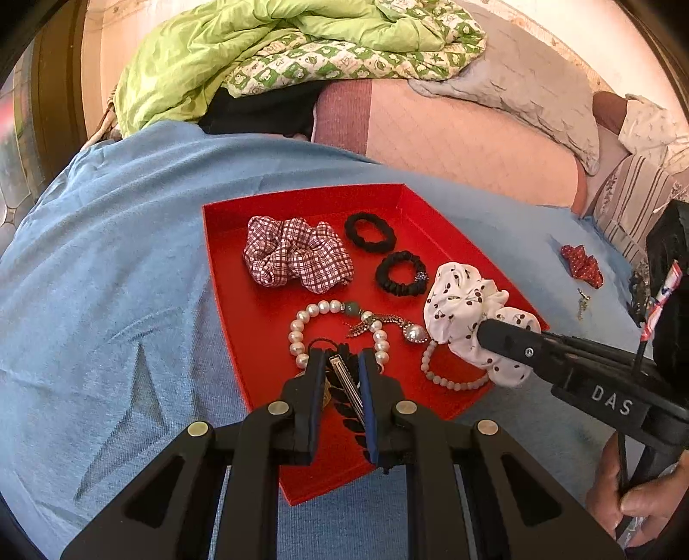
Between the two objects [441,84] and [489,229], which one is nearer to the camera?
[489,229]

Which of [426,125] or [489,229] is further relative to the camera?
[426,125]

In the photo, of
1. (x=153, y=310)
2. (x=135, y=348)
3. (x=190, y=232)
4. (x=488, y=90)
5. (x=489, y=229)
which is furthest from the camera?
(x=488, y=90)

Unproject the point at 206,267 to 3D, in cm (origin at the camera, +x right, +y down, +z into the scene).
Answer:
(-11.7, -1.7, 20.6)

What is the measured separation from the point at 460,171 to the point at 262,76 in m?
0.45

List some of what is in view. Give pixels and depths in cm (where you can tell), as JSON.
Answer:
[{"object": "pearl bracelet", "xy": [302, 328]}, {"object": "metal hair clip", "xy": [347, 384], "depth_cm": 11.2}, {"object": "blue cloth", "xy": [108, 267]}, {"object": "white cherry scrunchie", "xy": [465, 306], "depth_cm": 14.7}, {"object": "red dotted scrunchie", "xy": [581, 265]}]

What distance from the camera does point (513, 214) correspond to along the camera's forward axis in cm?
41.5

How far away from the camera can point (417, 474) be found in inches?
2.05

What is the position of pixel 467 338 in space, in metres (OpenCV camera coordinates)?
(0.075, 0.031, 0.146)

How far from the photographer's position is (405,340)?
191 mm

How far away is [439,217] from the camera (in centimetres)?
27.0

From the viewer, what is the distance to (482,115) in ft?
1.41

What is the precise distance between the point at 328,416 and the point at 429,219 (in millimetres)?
234

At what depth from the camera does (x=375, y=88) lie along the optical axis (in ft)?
1.33

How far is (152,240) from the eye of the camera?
0.21 meters

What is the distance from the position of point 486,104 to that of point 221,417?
678mm

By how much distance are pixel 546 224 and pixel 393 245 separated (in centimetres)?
42.4

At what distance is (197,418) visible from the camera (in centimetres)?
12.6
